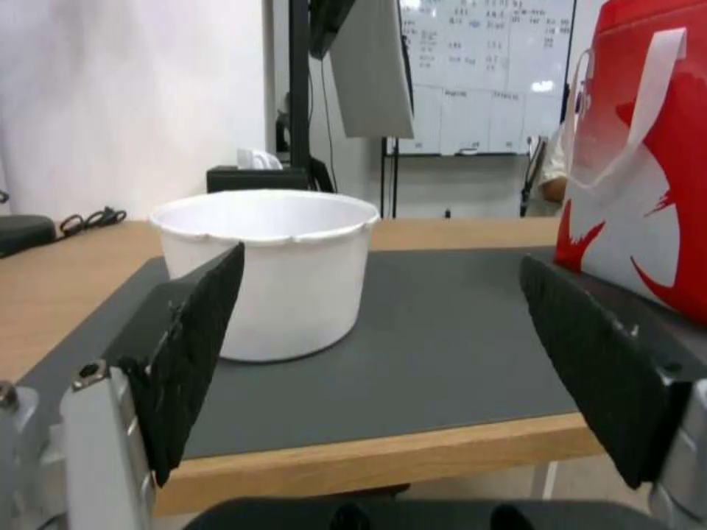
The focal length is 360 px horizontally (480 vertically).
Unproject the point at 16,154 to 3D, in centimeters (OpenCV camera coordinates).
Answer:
(-71.6, -17.4, 74.7)

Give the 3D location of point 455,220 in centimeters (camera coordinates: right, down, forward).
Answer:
(26.0, -8.4, 91.3)

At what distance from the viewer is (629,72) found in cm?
40.7

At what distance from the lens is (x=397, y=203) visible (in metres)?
3.218

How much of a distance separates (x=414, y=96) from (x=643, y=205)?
2.633 metres

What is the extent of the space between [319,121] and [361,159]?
43.4 cm

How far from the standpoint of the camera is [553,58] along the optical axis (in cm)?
303.2

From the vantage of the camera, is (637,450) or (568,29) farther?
(568,29)

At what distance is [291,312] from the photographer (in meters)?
0.317

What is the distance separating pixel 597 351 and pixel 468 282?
0.451m

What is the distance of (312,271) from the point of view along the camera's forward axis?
12.30 inches

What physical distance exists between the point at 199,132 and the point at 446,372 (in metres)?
0.706

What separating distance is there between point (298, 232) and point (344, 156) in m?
2.679

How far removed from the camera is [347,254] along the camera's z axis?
1.096 ft

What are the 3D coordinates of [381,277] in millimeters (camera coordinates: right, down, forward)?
(41, 15, 528)

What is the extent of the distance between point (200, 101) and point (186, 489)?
711mm

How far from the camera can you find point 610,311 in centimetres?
8.8

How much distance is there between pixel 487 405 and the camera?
0.293 metres

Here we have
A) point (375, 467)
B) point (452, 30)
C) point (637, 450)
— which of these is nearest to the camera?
point (637, 450)

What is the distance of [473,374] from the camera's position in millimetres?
328

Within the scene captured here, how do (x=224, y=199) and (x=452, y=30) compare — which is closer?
(x=224, y=199)

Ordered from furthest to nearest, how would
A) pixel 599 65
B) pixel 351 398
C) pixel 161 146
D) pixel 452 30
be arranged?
pixel 452 30, pixel 161 146, pixel 599 65, pixel 351 398
